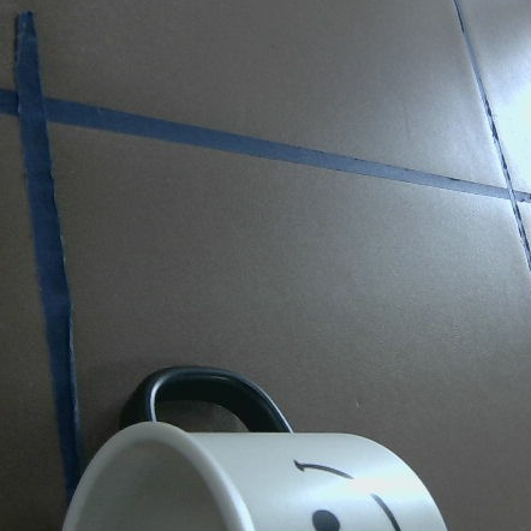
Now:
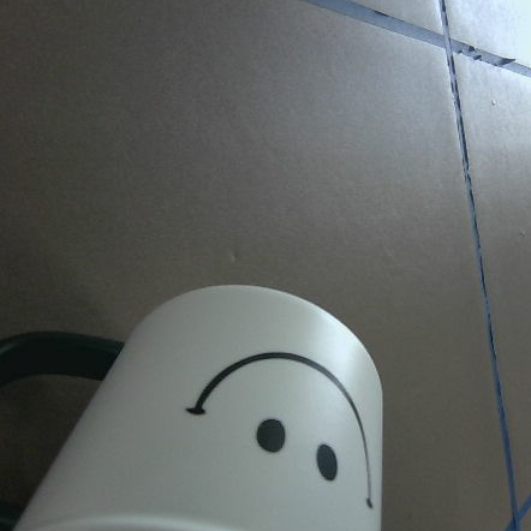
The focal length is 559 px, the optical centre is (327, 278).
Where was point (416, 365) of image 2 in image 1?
[520, 500]
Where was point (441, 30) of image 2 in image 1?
[505, 185]
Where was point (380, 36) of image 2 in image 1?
[456, 198]
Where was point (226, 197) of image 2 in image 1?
[349, 351]
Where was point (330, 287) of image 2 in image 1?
[437, 426]
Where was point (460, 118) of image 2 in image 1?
[530, 258]
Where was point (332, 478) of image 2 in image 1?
out of view
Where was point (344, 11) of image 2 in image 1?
[426, 182]
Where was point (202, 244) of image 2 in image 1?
[333, 394]
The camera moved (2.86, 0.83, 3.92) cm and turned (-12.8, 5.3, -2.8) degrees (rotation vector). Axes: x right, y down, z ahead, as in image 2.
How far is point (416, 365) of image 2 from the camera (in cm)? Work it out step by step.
Match in image 1: (520, 500)
Lens distortion: small
With the camera's turn undone = (520, 500) rotated by (12.8, -5.3, 2.8) degrees = (447, 368)
Parallax in x = 447 − 416 = 31 px
Pixels from centre = 447 − 327 = 120 px
Depth = (focal length × move right − pixels from centre × move ahead) / parallax = (559 × 2.86 − 120 × 3.92) / 31 = (1598.74 − 470.4) / 31 = 1128.34 / 31 = 36.4 cm
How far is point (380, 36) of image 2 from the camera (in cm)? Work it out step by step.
Match in image 1: (456, 198)
Lens distortion: small
With the camera's turn undone = (456, 198) rotated by (12.8, -5.3, 2.8) degrees = (415, 72)
Parallax in y = 72 − 36 = 36 px
Pixels from centre = 72 − 278 = -206 px
Depth = (focal length × move down − pixels from centre × move ahead) / parallax = (559 × 0.83 − (-206) × 3.92) / 36 = (463.97 − (-807.52)) / 36 = 1271.49 / 36 = 35.3 cm
